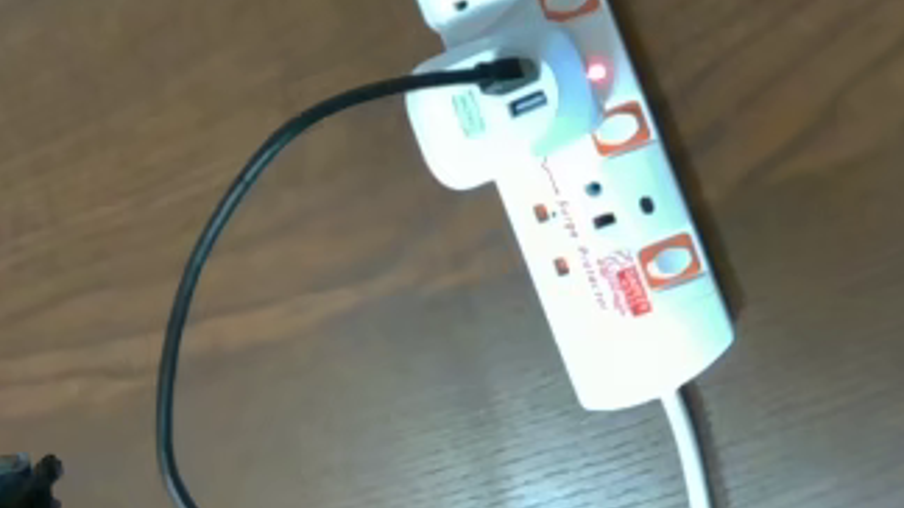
How long is the plug seen at x=495, y=121 please?
A: 24.0 cm
B: 12.6 cm
C: 6.6 cm
C
Would a 3 cm slot accommodate the plug seen at x=495, y=121 widthwise?
A: Yes
B: No
B
the depth at the white adapter seen at x=551, y=135?
A: 141.3 cm
B: 53.1 cm
C: 86.6 cm
D: 32.5 cm
D
How far are the white adapter seen at x=551, y=135 and the plug seen at x=495, y=121 from each other (cm)?
2.1 cm
